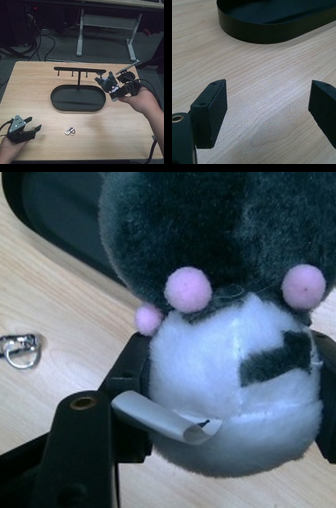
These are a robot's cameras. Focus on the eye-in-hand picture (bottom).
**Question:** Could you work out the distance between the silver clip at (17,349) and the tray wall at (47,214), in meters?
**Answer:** 0.143 meters

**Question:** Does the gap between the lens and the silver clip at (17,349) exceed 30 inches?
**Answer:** nope

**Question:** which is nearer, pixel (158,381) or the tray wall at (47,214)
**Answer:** pixel (158,381)

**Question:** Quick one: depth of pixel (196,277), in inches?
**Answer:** 2.9 inches

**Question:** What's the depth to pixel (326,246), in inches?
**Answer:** 2.8 inches

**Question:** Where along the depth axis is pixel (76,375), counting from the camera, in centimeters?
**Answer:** 31.0 centimeters

